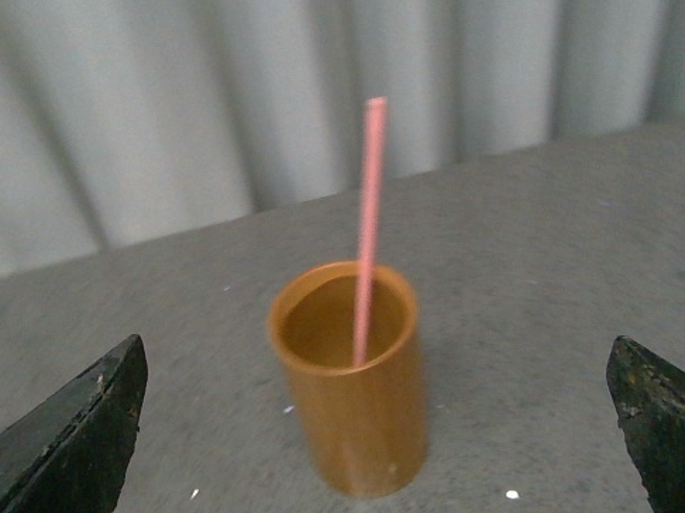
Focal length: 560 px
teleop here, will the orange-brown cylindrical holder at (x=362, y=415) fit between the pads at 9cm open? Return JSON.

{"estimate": true}

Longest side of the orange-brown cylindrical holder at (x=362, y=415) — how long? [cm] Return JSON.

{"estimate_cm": 14.5}

